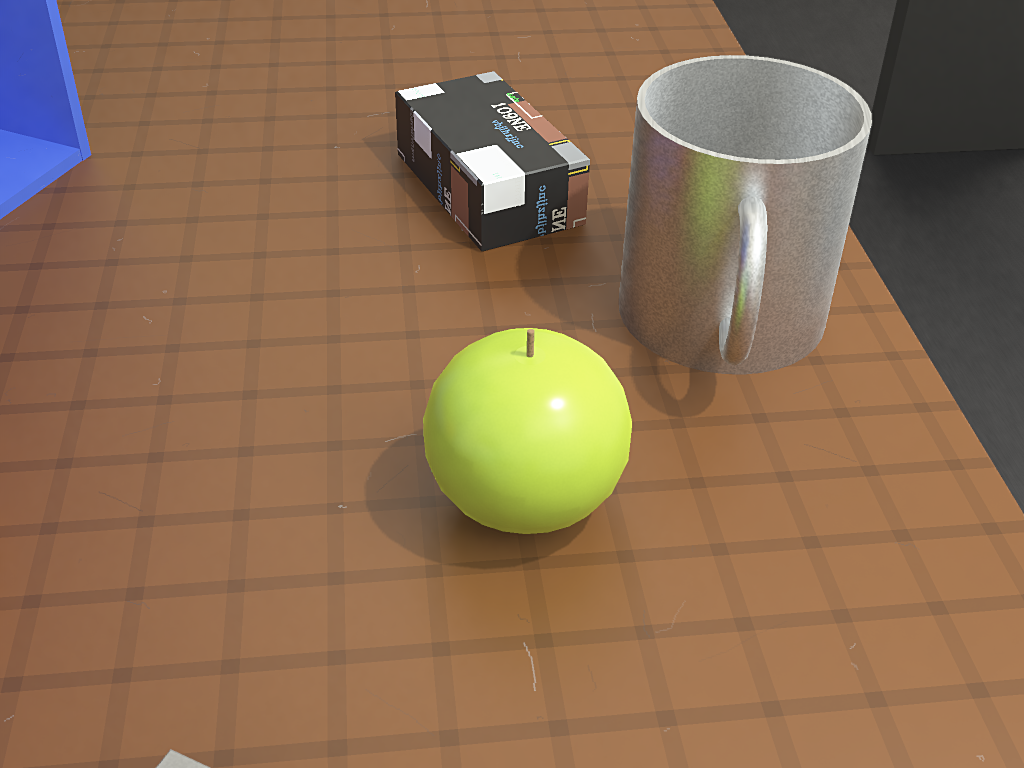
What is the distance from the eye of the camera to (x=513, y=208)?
572 millimetres

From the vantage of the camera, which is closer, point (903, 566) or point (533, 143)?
point (903, 566)

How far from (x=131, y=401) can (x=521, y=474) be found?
18.3 cm

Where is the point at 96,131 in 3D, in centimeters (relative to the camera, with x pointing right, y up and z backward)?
(-22.4, 13.6, -66.2)

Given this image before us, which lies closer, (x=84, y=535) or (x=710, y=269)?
(x=84, y=535)

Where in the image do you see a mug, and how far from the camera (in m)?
(731, 197), 0.460 m

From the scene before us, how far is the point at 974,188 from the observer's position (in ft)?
7.384

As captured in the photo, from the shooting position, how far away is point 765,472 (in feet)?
1.532

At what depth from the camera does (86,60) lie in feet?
2.390

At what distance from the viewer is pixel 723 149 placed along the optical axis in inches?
21.42

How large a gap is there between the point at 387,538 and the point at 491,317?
137mm

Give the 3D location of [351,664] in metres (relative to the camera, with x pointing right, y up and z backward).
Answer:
(-0.052, -0.090, -0.395)

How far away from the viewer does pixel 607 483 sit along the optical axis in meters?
0.415

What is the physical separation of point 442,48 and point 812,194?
13.97 inches

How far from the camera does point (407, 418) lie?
487 mm

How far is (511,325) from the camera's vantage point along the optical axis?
53.5cm

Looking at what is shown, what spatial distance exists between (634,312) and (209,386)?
0.180 m
